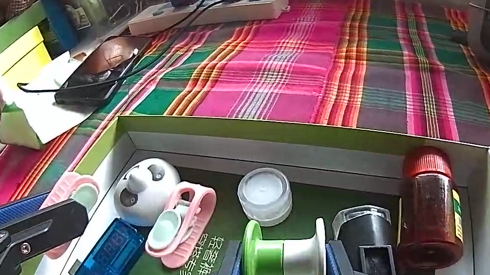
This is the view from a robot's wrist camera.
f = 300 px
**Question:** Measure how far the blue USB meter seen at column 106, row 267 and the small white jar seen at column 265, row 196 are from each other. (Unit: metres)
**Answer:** approximately 0.096 metres

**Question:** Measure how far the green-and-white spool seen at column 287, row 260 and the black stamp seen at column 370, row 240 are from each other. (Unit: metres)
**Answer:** approximately 0.040 metres

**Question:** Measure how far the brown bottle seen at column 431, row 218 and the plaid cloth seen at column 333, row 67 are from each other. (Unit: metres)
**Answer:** approximately 0.182 metres

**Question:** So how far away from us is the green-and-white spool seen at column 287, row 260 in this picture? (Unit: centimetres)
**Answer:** approximately 10.8 centimetres

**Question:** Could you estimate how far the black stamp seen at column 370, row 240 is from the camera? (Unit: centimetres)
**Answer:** approximately 12.4 centimetres

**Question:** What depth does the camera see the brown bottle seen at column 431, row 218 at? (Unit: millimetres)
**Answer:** approximately 117 millimetres

